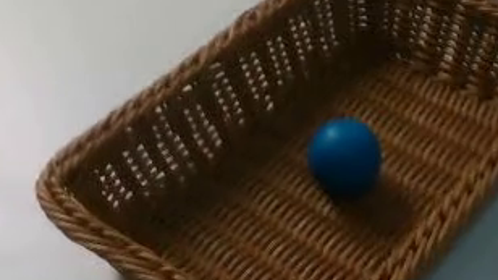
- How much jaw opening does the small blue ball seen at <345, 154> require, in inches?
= 1.7
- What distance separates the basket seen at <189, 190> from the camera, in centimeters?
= 58.7
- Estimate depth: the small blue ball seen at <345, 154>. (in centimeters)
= 55.9
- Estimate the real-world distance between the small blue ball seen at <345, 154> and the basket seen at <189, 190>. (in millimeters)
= 99
